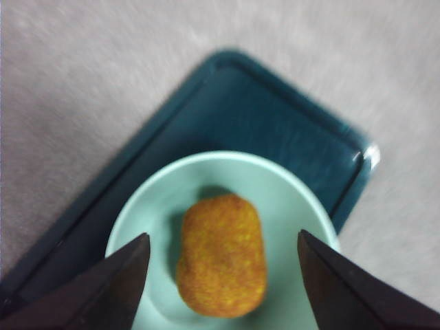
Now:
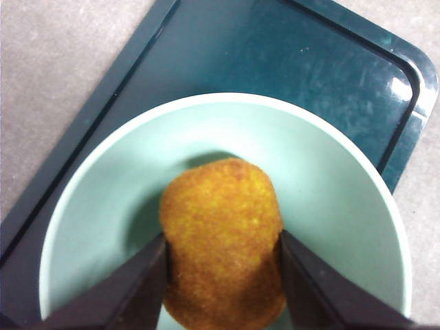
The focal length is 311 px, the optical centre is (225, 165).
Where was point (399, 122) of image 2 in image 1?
[347, 183]
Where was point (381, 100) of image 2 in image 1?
[336, 166]
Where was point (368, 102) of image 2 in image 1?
[327, 167]
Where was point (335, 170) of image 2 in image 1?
[300, 207]
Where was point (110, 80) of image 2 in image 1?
[147, 129]
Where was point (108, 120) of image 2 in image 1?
[142, 157]
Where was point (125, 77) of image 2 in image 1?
[159, 128]
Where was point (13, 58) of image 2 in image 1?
[76, 104]
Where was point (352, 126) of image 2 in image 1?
[315, 182]
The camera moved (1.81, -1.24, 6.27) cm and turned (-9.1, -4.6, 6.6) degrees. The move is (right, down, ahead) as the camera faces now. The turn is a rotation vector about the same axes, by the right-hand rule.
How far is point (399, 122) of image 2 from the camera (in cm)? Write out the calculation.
In image 1: (347, 183)
Lens distortion: small
With the camera's turn undone = (347, 183) rotated by (9.1, 4.6, -6.6) degrees = (376, 117)
Disparity in x = 376 - 399 = -23 px
Pixels from centre = 376 - 225 = 151 px
Depth = (focal length · move right - pixels from centre · move ahead) / disparity = (311 · 1.81 - 151 · 6.27) / (-23) = (562.91 - 946.77) / (-23) = -383.86 / (-23) = 16.7 cm
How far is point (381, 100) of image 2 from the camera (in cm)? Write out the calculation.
In image 1: (336, 166)
Lens distortion: small
With the camera's turn undone = (336, 166) rotated by (9.1, 4.6, -6.6) degrees = (363, 101)
Disparity in x = 363 - 381 = -18 px
Pixels from centre = 363 - 225 = 138 px
Depth = (focal length · move right - pixels from centre · move ahead) / disparity = (311 · 1.81 - 138 · 6.27) / (-18) = (562.91 - 865.26) / (-18) = -302.35 / (-18) = 16.8 cm
